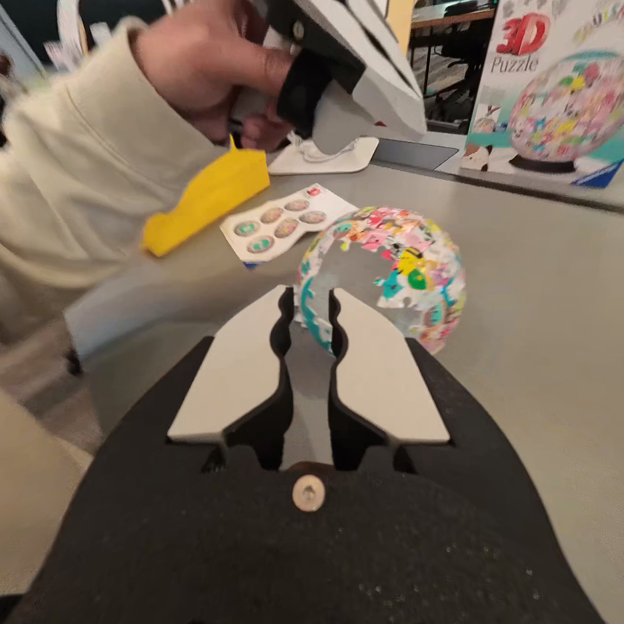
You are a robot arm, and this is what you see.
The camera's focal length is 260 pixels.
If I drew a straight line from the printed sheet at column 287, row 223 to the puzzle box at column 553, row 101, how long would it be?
0.380 m
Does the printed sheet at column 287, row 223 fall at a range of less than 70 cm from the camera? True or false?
True
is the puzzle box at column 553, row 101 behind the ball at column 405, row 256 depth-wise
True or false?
True
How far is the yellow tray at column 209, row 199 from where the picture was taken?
0.456 m
